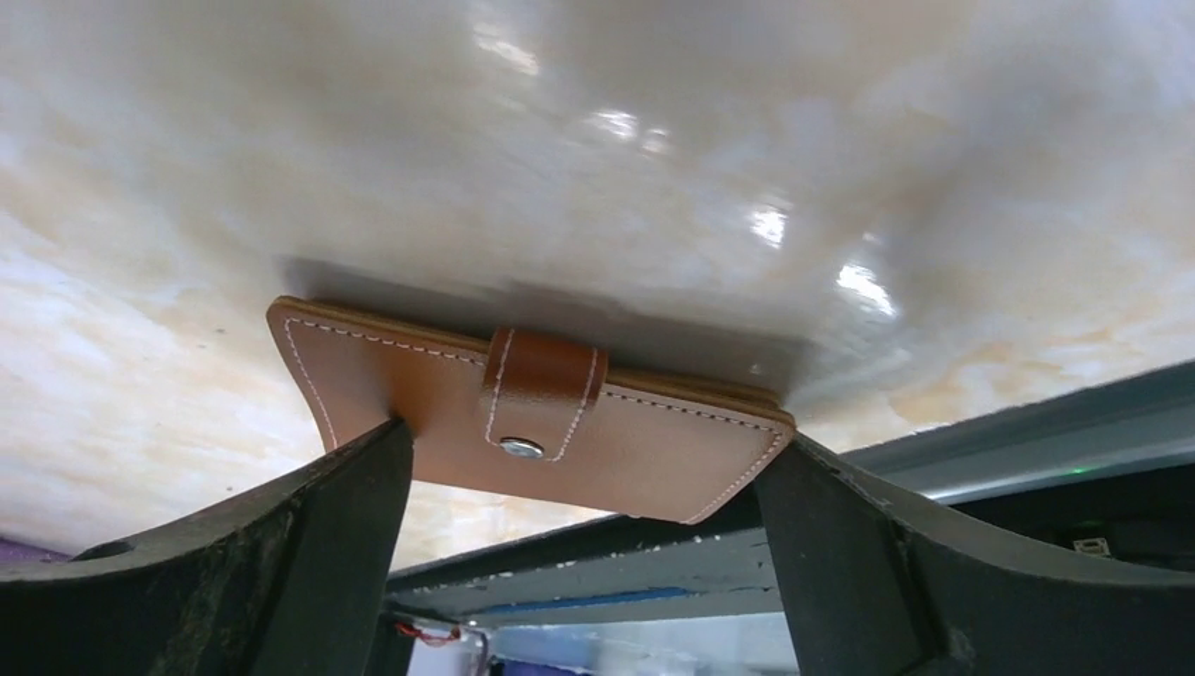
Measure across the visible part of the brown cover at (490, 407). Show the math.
Physical span: about 10.4 cm
Endpoints: (292, 375), (774, 454)
Apparent span = sqrt((774 - 292)^2 + (454 - 375)^2) = 488 px
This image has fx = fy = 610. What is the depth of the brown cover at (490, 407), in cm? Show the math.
Depth = focal length * physical span / apparent span = 610 * 10.4 / 488 = 13.0 cm
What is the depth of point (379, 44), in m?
0.07
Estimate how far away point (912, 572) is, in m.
0.07
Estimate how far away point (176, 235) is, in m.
0.11
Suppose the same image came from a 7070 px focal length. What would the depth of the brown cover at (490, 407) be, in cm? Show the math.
Depth = focal length * physical span / apparent span = 7070 * 10.4 / 488 = 150.7 cm
